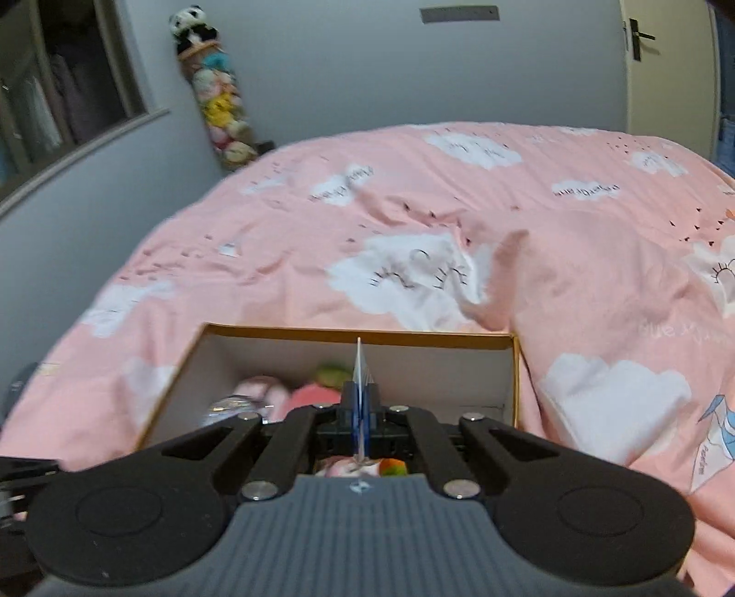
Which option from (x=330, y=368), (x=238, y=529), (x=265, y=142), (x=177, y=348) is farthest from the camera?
(x=265, y=142)

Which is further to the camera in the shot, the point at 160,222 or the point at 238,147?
the point at 238,147

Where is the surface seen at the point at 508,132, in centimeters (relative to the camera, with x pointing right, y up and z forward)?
(46.1, 55.2, 90.1)

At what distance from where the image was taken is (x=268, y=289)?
495mm

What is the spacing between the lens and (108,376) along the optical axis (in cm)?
32.5

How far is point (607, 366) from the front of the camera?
235 mm

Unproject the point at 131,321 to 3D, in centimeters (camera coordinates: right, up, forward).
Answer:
(-34.5, -1.8, 43.7)

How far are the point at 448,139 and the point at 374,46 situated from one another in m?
1.273

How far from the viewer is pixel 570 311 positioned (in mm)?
276

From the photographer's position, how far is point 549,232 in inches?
13.12

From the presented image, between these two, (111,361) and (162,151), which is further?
(162,151)

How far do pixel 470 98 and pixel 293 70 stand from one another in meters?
1.045

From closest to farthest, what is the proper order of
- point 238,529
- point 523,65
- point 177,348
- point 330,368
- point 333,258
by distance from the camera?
point 238,529 < point 330,368 < point 177,348 < point 333,258 < point 523,65

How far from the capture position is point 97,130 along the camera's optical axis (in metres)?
1.265

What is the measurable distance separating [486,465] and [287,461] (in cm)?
4.5

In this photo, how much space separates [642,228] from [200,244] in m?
0.901

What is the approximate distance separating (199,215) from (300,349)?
0.706 meters

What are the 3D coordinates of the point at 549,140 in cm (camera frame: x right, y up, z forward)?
(57.5, 51.6, 84.6)

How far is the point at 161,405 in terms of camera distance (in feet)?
0.897

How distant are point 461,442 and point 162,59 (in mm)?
2340

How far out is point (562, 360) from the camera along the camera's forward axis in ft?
0.839

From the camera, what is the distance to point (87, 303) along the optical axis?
117.2 centimetres

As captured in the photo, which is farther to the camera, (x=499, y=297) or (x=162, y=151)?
(x=162, y=151)
